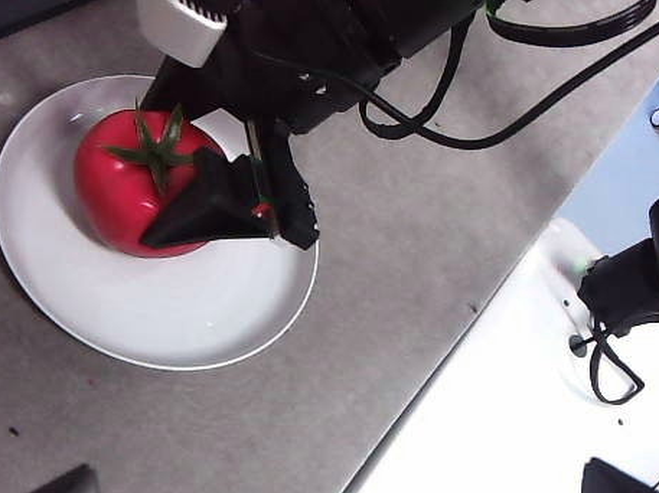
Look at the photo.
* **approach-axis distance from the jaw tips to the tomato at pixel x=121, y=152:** 9.3 in
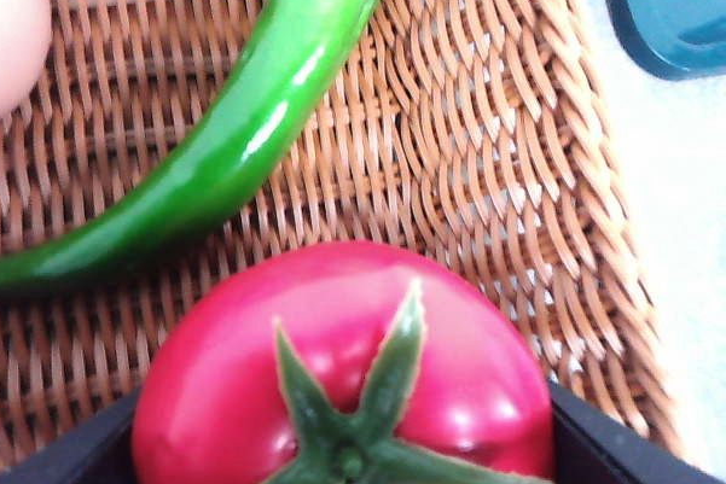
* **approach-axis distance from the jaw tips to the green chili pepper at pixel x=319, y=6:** 2.2 in
